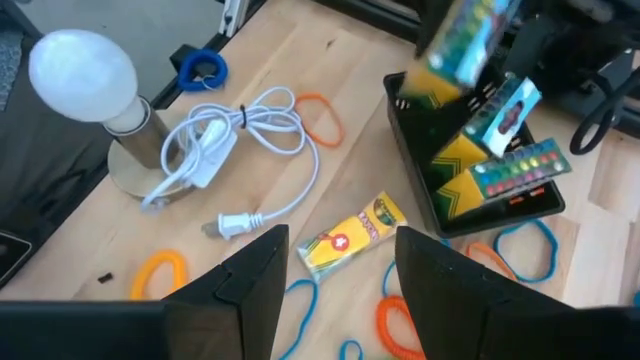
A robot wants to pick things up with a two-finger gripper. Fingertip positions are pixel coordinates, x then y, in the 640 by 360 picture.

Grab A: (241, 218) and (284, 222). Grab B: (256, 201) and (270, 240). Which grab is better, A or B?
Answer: B

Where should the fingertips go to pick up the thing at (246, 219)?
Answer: [[260, 203], [274, 233]]

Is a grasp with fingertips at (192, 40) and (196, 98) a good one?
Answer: Yes

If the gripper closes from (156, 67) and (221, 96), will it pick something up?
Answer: No

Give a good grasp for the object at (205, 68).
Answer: [[175, 99], [217, 49]]

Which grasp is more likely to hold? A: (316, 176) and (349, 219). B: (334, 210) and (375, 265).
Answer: B

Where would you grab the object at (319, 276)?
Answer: [[335, 215], [368, 264]]

